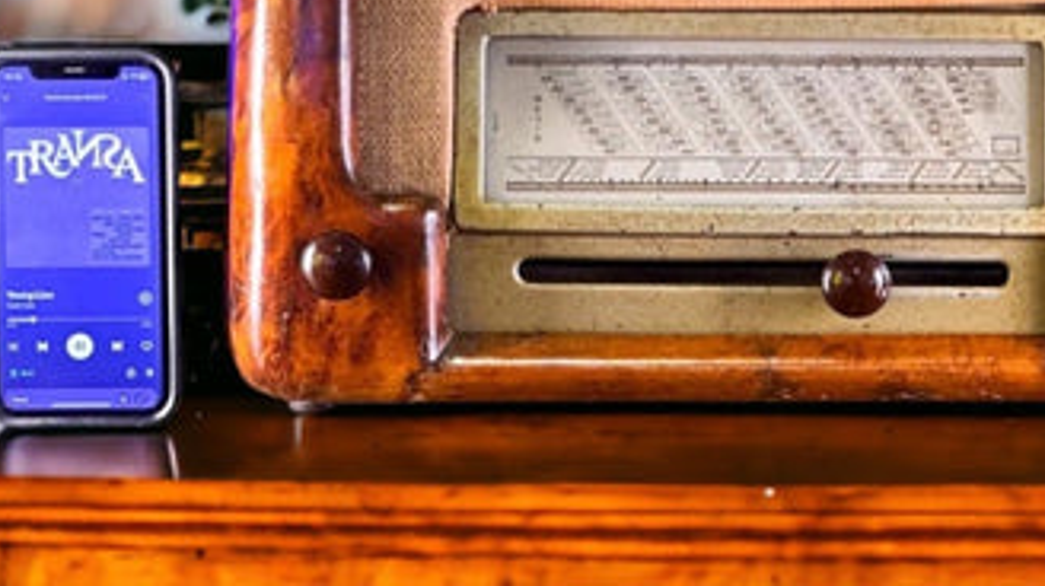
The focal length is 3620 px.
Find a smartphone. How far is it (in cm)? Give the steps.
Location: (78, 237)
Edges: (74, 49), (84, 425)
Span in the image = √((84 − 74)² + (425 − 49)²) = 376 px
True span ≈ 14.7 cm
Distance from the camera = focal length × true span ÷ span in the image = 3620 × 14.7 ÷ 376 = 141.5 cm
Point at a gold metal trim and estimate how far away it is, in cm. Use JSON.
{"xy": [766, 307], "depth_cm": 142.8}
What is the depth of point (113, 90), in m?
1.42
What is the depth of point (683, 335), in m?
1.43
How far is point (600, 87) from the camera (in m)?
1.44
